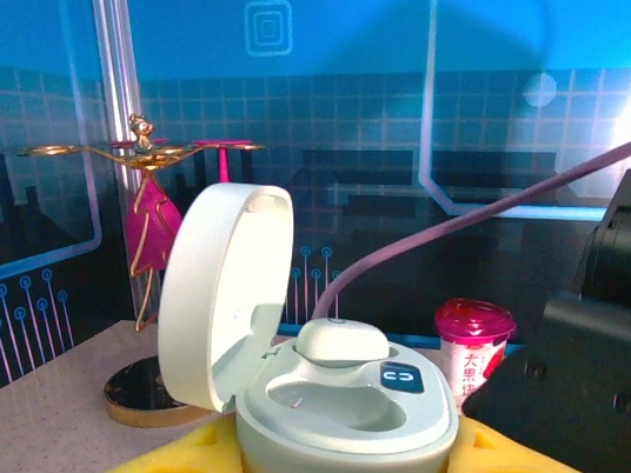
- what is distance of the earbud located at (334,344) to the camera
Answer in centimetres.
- About 9.6 centimetres from the camera.
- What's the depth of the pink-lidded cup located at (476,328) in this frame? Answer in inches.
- Maybe 20.4 inches.
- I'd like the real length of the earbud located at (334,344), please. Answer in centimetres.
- 2.0 centimetres end to end.
